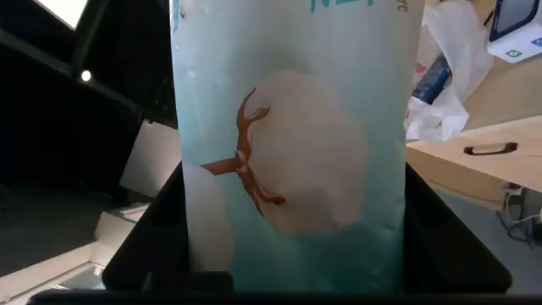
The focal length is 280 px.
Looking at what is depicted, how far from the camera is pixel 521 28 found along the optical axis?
1.198ft

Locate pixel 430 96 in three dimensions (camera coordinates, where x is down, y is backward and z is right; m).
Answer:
(-0.136, -0.643, 0.381)

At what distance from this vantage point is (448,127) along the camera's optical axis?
490mm

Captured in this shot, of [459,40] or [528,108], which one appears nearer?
[528,108]

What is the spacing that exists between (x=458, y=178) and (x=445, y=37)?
122.4 cm

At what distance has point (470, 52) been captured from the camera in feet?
1.635

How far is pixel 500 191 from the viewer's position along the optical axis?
4.787 ft

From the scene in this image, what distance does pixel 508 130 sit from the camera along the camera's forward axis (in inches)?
15.99

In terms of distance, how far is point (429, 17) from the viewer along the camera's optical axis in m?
0.548

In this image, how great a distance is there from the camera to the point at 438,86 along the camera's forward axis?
63.3 centimetres

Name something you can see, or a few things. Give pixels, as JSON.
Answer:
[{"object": "pack", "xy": [288, 127]}]

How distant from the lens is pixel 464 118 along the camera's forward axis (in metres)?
0.483

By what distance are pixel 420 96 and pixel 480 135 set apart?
0.217m

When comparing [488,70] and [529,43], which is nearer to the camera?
[529,43]

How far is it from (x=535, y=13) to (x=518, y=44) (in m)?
0.037

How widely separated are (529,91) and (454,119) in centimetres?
10.7

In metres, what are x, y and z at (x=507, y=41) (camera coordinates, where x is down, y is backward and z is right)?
(-0.159, -0.384, 0.338)
